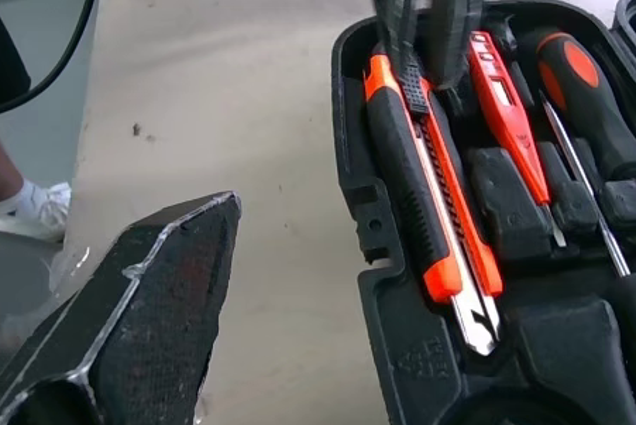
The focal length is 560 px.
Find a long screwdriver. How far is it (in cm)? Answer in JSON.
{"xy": [578, 88], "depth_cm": 24.3}
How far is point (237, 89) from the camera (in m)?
0.277
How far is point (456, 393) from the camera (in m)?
0.170
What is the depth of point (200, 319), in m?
0.081
